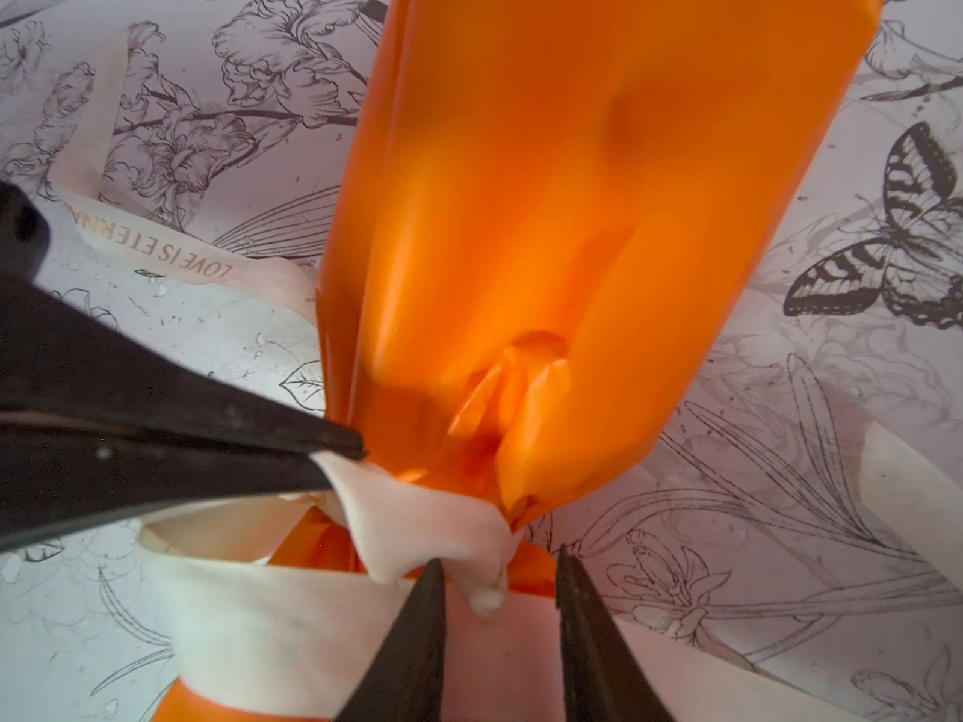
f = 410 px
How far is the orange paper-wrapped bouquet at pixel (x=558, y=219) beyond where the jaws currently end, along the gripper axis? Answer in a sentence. Counting only the direction the gripper points, the orange paper-wrapped bouquet at pixel (x=558, y=219) is ahead of the jaw tips by 3.2 centimeters.
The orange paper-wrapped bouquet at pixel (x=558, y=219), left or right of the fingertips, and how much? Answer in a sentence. Laterally, the orange paper-wrapped bouquet at pixel (x=558, y=219) lies away from the gripper tips by 1.5 centimeters to the right.
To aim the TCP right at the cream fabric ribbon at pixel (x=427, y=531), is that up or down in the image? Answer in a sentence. Aiming the end effector at the cream fabric ribbon at pixel (x=427, y=531) requires, in the camera image, a move up.
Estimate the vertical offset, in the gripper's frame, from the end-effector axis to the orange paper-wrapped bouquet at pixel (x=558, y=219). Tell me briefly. Move 7.1 centimeters up.
